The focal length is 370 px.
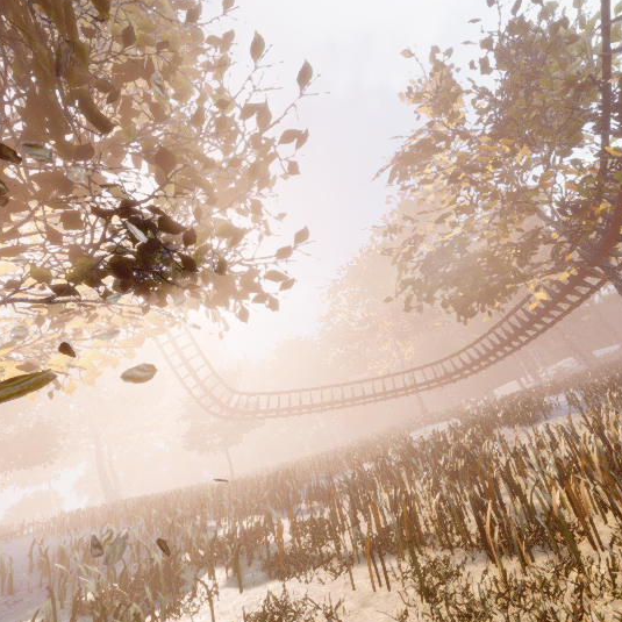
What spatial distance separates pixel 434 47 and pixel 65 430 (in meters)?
52.0

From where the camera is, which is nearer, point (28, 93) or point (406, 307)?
point (28, 93)

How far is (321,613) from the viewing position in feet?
21.8

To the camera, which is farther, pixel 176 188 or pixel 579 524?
pixel 579 524

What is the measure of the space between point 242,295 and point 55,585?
11348mm

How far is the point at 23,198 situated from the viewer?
5.20m

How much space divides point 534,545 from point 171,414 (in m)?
55.7

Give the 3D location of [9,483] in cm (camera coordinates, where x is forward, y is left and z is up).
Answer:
(6598, 5032, -2874)

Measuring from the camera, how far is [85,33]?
4500 millimetres

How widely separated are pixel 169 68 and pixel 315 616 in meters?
9.08

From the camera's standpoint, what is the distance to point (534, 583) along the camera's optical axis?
16.8 ft

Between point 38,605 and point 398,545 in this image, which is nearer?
point 398,545

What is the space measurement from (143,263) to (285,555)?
7971mm

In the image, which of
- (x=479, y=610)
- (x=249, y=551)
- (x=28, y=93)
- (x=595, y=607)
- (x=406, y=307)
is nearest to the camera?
(x=28, y=93)

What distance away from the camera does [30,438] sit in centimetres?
3125

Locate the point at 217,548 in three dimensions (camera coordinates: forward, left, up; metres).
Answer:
(11.56, 2.77, -7.14)

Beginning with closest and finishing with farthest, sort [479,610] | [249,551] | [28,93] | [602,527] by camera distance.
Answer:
[28,93] → [479,610] → [602,527] → [249,551]

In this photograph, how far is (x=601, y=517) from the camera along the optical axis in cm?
696

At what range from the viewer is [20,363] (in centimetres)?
1079

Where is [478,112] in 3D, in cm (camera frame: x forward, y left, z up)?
(1474, -690, 819)

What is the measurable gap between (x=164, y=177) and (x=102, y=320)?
21.9ft

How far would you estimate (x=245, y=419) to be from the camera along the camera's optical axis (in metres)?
29.3

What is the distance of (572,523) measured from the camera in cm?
711
